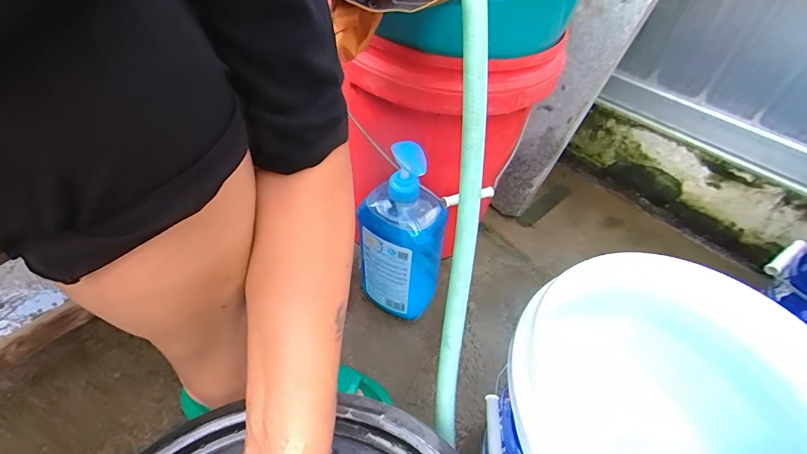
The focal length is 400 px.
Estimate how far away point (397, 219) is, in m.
0.498
